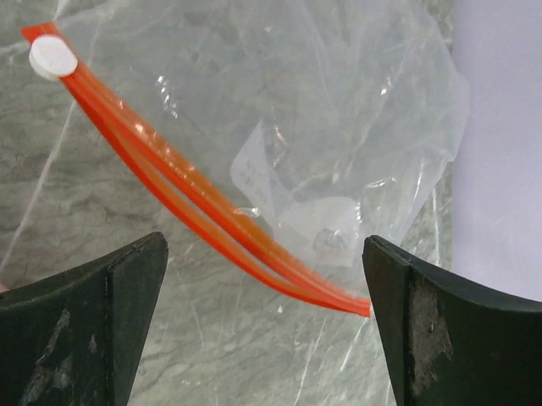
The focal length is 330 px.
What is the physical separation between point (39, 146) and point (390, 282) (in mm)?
188

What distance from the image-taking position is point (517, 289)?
393 mm

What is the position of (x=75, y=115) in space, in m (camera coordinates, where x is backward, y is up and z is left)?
(-0.187, 0.048, 0.114)

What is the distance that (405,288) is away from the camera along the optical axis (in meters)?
0.102

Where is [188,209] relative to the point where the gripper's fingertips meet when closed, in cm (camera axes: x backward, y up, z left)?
(-6.2, 1.1, 5.3)

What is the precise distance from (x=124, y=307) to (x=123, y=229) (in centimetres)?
10.7

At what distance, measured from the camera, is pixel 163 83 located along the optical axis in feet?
0.700

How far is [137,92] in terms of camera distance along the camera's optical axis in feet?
0.672

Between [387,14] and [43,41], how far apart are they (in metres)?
0.313

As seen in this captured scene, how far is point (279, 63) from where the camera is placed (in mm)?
263

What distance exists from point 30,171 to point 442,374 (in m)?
0.206

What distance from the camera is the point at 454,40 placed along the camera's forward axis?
0.406m

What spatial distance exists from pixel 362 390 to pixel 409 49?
0.357m

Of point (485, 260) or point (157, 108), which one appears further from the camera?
point (485, 260)

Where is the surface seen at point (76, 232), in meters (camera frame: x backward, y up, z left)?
(-0.189, -0.018, 0.115)

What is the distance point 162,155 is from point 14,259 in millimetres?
103

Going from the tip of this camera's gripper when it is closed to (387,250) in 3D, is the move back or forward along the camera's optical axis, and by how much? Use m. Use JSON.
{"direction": "back", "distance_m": 0.031}

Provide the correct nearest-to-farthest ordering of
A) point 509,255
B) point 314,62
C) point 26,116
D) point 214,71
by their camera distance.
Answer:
point 26,116 → point 214,71 → point 314,62 → point 509,255

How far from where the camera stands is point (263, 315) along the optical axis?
0.853ft

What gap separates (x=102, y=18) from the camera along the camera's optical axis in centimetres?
19.3

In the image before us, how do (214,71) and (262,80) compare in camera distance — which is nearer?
(214,71)

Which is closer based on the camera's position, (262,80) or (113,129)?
(113,129)

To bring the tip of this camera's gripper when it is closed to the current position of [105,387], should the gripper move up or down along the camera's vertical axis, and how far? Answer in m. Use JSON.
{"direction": "down", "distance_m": 0.038}

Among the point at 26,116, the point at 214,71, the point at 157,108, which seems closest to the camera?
the point at 26,116

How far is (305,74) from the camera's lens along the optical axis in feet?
0.909

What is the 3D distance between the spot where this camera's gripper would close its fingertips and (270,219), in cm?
11.2

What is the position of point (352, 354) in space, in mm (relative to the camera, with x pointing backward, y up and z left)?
(-317, -148, -72)
